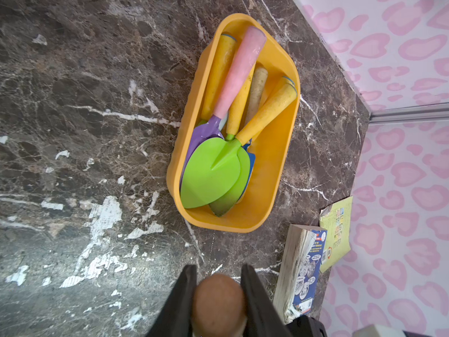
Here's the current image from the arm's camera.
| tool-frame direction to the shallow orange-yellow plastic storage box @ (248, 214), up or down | Down |
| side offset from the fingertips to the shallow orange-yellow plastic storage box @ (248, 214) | Right: 4.6 cm |
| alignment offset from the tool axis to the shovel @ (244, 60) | Right: 3.1 cm and up: 9.4 cm |
